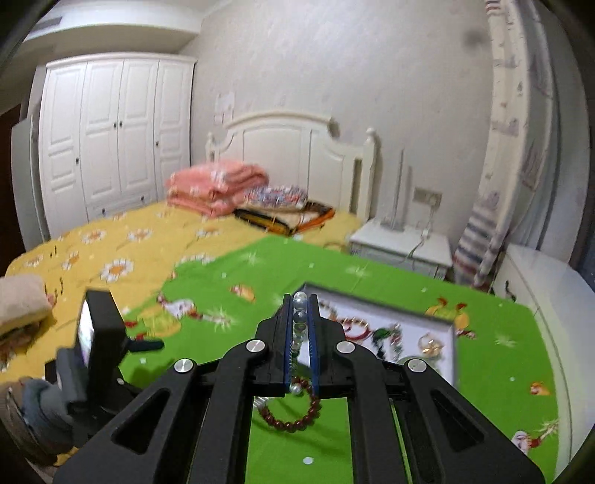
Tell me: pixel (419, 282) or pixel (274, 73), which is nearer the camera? pixel (419, 282)
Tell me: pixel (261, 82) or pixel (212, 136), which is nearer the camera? pixel (261, 82)
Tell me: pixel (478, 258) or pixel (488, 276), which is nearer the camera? pixel (488, 276)
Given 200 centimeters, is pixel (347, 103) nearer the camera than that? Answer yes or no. yes
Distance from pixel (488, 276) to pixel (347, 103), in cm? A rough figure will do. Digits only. 128
